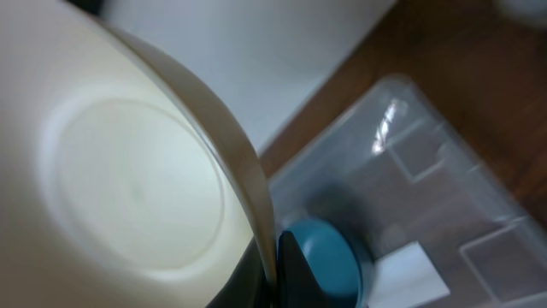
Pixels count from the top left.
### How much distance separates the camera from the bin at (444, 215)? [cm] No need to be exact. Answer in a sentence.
It's roughly 37 centimetres from the lens.

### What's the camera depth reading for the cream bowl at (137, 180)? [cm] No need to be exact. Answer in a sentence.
The cream bowl at (137, 180) sits about 13 centimetres away.

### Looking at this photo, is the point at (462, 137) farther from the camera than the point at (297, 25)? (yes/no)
No.

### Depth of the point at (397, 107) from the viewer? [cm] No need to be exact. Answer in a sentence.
The point at (397, 107) sits about 43 centimetres away.

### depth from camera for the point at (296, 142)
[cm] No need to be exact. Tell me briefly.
58 centimetres, roughly.

